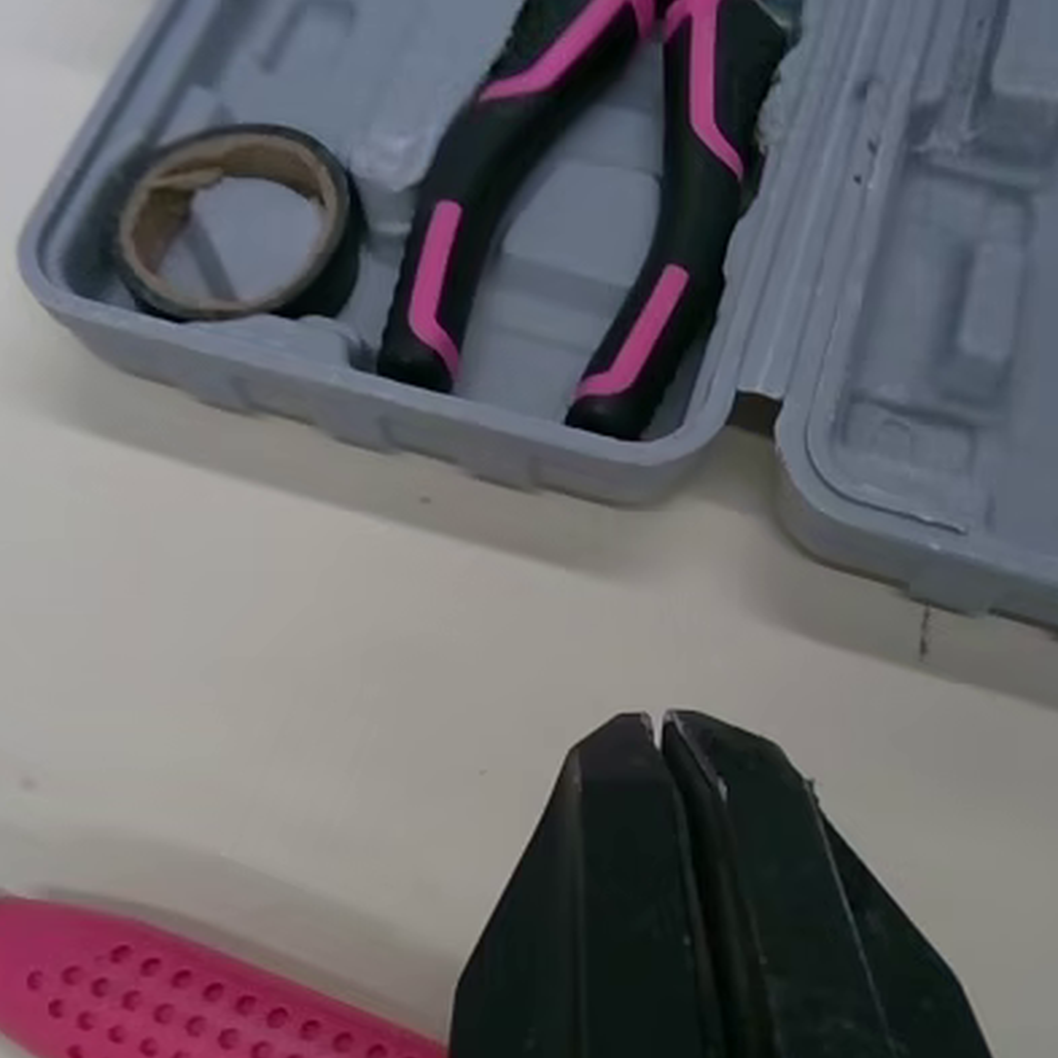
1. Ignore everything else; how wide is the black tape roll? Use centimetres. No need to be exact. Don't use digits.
Four centimetres.
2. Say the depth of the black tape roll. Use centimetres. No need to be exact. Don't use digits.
Eighteen centimetres.
